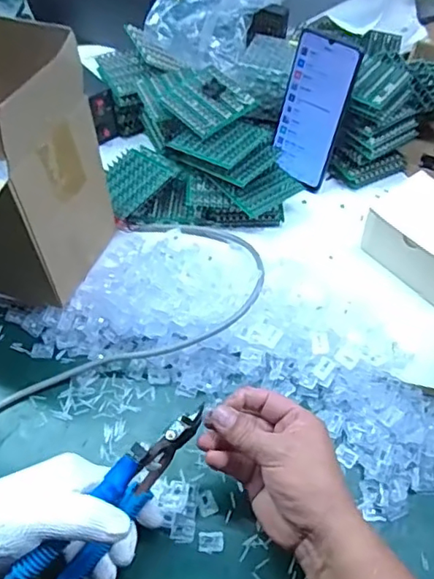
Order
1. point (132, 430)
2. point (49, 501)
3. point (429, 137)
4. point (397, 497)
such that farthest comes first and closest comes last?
1. point (429, 137)
2. point (132, 430)
3. point (397, 497)
4. point (49, 501)

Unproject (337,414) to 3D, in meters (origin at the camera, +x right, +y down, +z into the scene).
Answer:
(0.114, 0.119, 0.539)

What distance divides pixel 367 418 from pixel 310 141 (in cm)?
33.9

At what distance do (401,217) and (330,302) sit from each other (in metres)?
0.12

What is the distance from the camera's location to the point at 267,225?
679 mm

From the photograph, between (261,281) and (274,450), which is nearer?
(274,450)

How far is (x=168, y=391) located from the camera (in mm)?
567

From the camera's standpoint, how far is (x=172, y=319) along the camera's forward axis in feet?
1.89

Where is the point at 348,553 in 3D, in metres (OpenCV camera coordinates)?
(0.094, 0.188, 0.397)

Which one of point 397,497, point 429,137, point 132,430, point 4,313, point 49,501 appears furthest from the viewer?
point 429,137

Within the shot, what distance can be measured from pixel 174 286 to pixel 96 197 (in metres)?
0.13

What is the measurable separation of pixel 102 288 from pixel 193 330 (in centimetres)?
10.9

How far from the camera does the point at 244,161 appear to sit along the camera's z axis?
64.8cm

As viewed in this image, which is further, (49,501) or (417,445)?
(417,445)

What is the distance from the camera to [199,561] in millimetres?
475

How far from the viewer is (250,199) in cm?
65.9

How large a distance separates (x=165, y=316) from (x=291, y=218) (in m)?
0.21

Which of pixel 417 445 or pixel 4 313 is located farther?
pixel 4 313

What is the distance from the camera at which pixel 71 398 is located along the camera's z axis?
22.32 inches

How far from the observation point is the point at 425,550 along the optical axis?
0.47 metres

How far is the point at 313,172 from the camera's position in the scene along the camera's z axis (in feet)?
2.31

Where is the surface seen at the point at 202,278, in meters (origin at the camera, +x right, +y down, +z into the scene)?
(-0.014, -0.010, 0.592)

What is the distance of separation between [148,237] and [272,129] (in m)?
0.20
